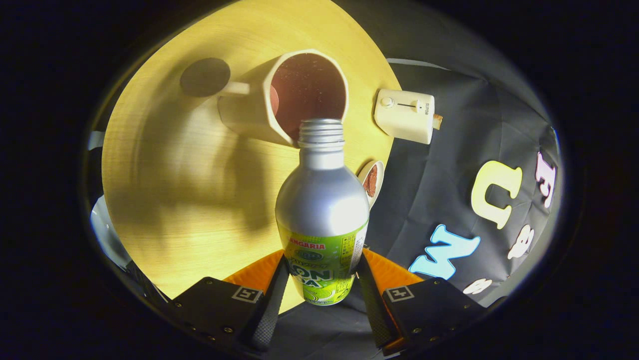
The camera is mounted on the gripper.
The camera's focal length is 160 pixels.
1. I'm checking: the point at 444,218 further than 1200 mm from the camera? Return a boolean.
false
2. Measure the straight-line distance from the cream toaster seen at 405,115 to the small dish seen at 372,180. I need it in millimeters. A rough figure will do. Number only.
256
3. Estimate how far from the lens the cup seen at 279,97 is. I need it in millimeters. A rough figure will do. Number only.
179
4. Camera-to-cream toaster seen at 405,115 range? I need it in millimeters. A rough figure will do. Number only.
334
